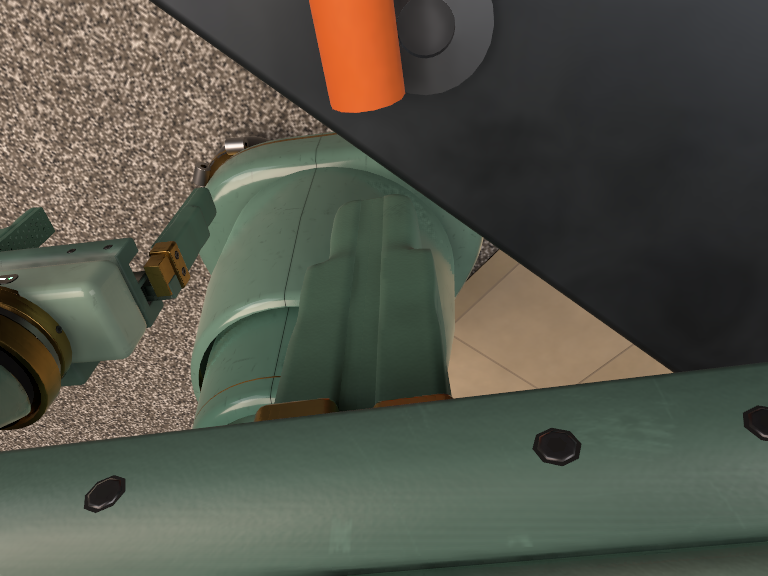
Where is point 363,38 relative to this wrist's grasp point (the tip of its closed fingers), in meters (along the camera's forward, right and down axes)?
(0.019, -0.005, -0.060)

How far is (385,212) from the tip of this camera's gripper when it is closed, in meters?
0.02

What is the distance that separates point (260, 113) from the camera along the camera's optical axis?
1.04 m

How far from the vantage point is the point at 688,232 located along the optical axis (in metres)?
0.24

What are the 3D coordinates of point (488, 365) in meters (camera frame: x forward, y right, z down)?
(1.363, 0.251, 0.186)

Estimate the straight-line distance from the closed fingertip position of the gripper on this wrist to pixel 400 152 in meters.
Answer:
0.08

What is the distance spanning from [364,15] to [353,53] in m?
0.01

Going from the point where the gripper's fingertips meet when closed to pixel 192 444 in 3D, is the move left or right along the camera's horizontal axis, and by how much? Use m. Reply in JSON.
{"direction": "left", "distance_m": 0.022}

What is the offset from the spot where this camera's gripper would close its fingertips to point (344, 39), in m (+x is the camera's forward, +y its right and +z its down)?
(0.020, -0.011, -0.060)

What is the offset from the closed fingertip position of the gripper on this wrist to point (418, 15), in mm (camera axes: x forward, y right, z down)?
(42, 13, -78)

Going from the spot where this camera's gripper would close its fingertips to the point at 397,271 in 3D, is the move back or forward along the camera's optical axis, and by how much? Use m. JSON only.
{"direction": "back", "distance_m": 0.038}

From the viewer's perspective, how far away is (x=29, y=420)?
0.27 meters

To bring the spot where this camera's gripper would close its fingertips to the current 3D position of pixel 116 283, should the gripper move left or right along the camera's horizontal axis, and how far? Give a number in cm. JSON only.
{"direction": "left", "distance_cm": 13.1}

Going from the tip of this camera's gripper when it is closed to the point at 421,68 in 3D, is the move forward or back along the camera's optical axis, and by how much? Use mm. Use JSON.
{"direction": "forward", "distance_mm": 48}

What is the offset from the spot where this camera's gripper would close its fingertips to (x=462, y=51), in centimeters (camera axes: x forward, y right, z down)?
(4.4, 2.8, -6.6)

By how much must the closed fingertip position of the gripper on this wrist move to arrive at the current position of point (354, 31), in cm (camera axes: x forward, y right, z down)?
(1.8, -0.8, -6.2)

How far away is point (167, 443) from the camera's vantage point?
2.72 inches

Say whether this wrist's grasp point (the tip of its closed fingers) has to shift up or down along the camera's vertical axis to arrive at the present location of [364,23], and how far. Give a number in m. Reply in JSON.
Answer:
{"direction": "up", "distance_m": 0.064}

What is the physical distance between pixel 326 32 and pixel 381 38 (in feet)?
0.06
